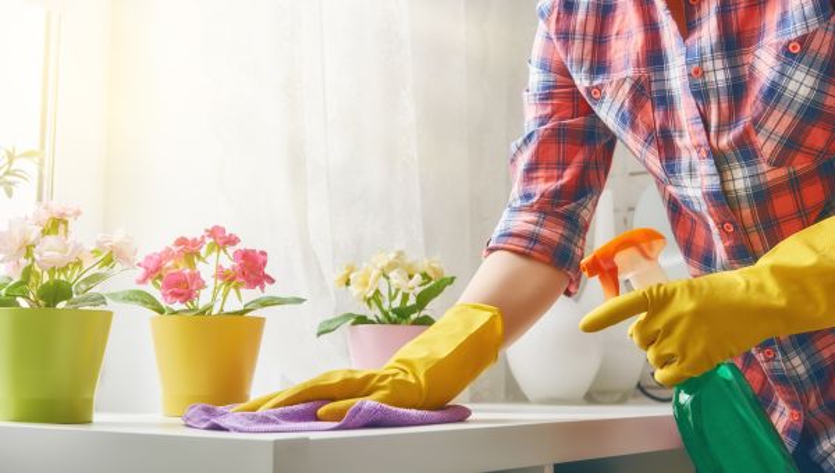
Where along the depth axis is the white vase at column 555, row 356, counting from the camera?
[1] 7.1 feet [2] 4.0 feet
1

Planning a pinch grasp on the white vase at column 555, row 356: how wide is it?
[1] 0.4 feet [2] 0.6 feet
1

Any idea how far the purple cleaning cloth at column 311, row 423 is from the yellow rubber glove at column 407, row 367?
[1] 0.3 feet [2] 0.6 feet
2

